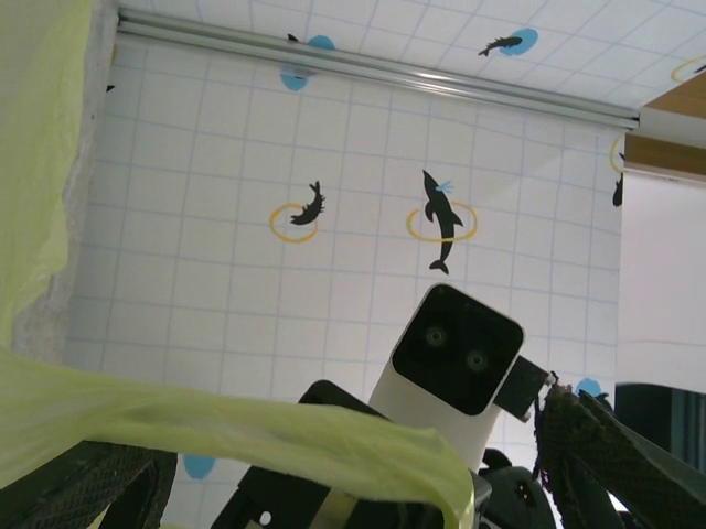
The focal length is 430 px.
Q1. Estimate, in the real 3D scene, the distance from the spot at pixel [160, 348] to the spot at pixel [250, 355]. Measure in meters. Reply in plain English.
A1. The segment joining the spot at pixel [160, 348] and the spot at pixel [250, 355] has a length of 0.139 meters.

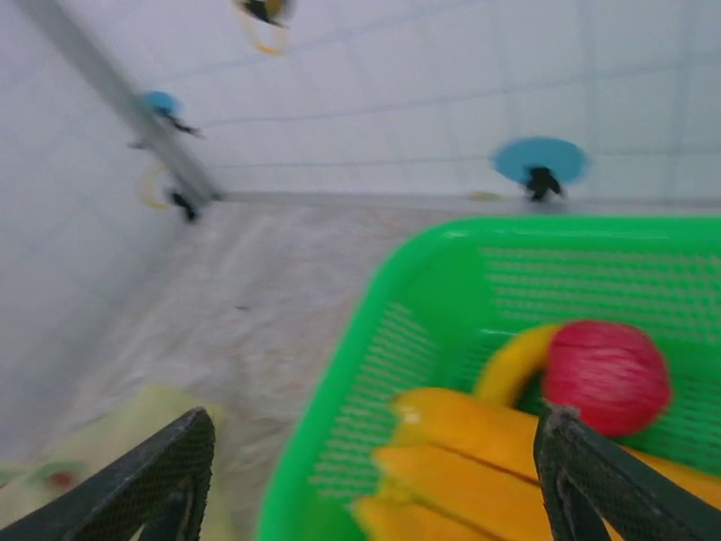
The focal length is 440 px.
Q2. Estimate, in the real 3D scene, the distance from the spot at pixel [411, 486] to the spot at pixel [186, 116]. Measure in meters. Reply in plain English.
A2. The segment joining the spot at pixel [411, 486] and the spot at pixel [186, 116] has a length of 0.618 meters.

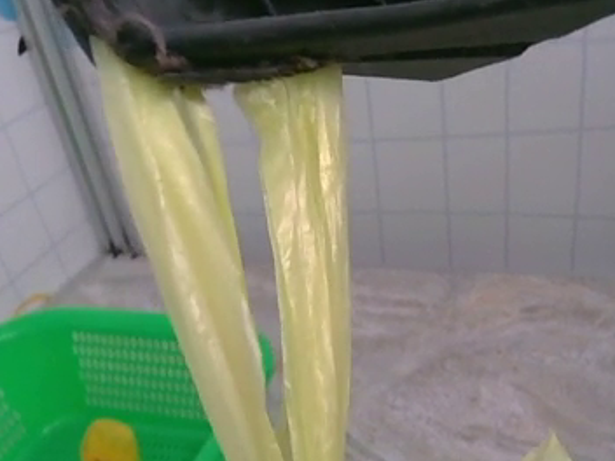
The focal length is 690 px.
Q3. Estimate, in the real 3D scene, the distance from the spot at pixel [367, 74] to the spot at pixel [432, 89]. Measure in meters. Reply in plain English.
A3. The segment joining the spot at pixel [367, 74] and the spot at pixel [432, 89] has a length of 0.629 meters.

